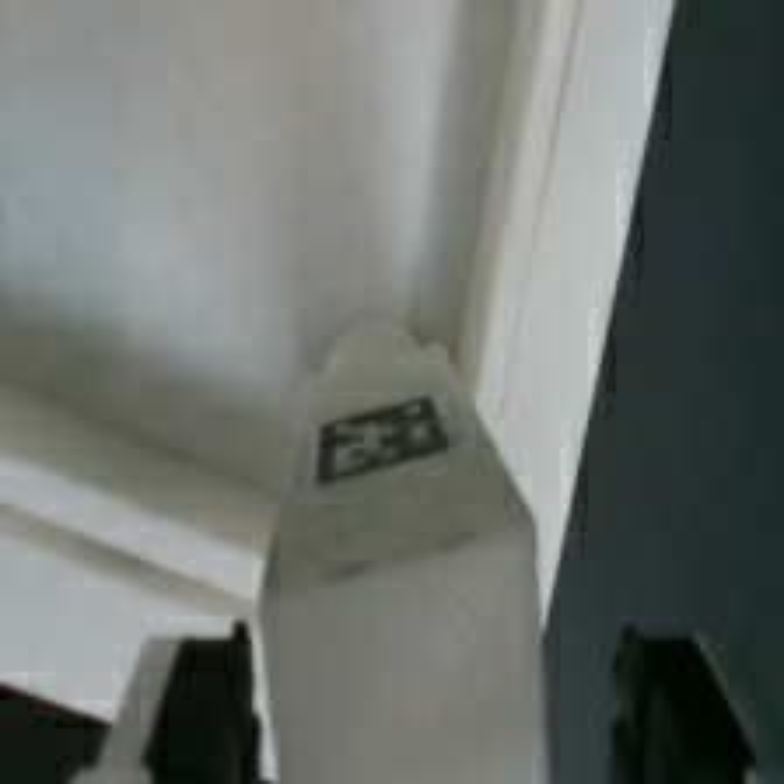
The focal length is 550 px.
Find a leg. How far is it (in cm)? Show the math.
Location: (393, 544)
Edges: (271, 549), (533, 549)
Apparent size = 533 - 271 = 262 px
Physical size ≈ 3.0 cm
Distance = focal length × physical size / apparent size = 550 × 3.0 / 262 = 6.3 cm
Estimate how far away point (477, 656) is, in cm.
6.2
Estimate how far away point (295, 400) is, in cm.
14.7
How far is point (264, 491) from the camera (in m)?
0.148
